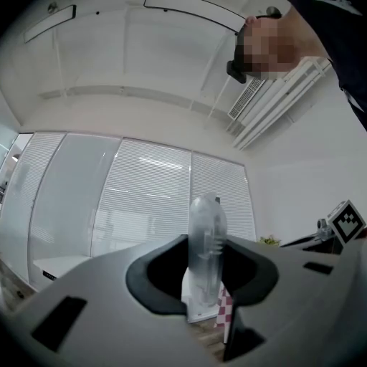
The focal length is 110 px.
Q1. Relative to the camera, is pixel (130, 170) nearer than pixel (191, 115)?
A1. yes

Q2. Relative to the camera, is pixel (219, 163) nearer than pixel (195, 194)?
A2. no

Q3. Relative to the camera, is pixel (123, 215) nearer than pixel (190, 102)?
A3. yes

Q4. Guess how far pixel (138, 137) is from the lens.
A4. 4.5 feet

Q5. Next, the distance between pixel (123, 215) and pixel (195, 194).
A5. 2.7 feet

Q6. Work out how far pixel (130, 170) is from pixel (138, 137).
A6. 1.6 feet

